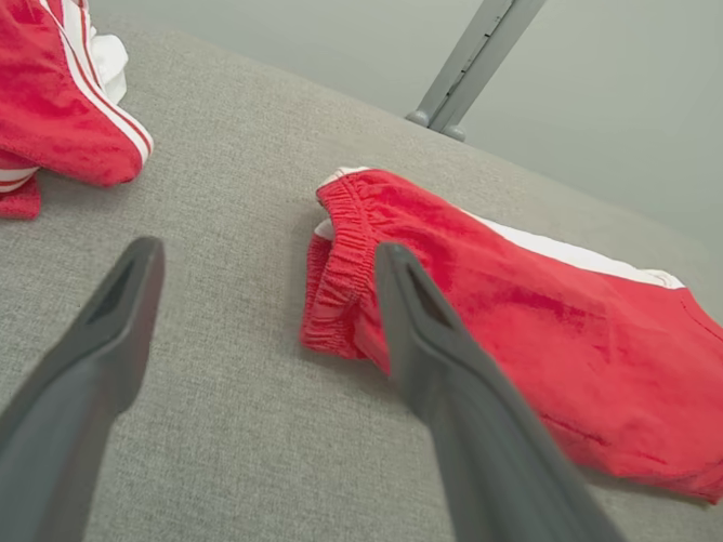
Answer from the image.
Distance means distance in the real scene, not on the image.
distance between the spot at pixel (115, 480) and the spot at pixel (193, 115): 0.24 m.
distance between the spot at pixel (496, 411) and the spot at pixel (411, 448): 0.18 m.
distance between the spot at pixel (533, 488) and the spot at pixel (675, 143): 1.07 m.
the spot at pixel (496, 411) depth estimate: 0.08 m.
